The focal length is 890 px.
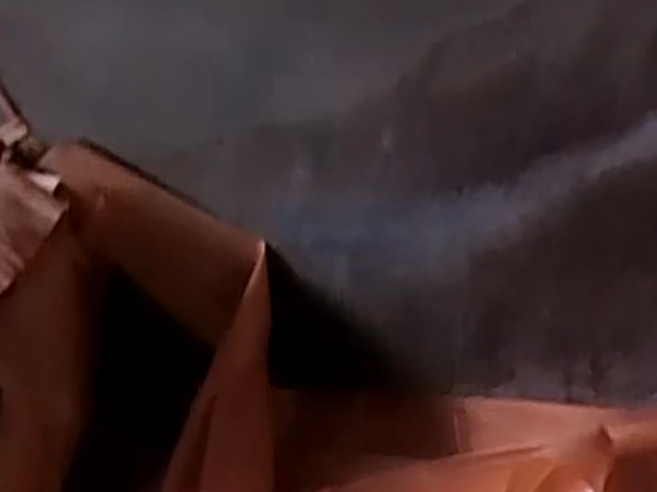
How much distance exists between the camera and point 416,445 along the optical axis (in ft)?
5.339

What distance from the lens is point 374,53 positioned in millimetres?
1273

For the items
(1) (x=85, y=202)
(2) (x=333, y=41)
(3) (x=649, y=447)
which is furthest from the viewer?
(3) (x=649, y=447)

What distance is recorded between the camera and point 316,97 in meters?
1.440

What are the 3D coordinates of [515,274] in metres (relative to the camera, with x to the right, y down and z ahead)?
(0.298, 0.045, 1.414)

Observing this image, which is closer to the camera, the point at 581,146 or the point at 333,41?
the point at 333,41

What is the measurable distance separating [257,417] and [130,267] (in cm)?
34.6

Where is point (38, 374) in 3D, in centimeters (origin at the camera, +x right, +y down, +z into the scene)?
(-44.2, 19.6, 137.0)

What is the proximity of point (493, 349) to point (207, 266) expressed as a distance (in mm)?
517

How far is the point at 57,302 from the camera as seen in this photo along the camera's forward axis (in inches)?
53.97

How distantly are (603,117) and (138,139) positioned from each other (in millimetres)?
825

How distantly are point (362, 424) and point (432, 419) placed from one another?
0.132 meters

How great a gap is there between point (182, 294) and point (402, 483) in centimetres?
48.8

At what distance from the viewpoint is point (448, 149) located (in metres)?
1.402

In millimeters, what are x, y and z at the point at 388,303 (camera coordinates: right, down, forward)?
(100, 96, 1471)

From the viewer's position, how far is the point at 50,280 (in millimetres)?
1349

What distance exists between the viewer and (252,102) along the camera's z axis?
58.29 inches

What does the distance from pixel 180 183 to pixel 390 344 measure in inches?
17.82

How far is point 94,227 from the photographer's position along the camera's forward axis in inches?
54.91

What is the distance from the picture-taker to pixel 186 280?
151.5cm

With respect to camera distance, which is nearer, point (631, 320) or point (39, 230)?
point (39, 230)

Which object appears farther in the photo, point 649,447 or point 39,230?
point 649,447

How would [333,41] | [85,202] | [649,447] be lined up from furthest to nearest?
1. [649,447]
2. [85,202]
3. [333,41]
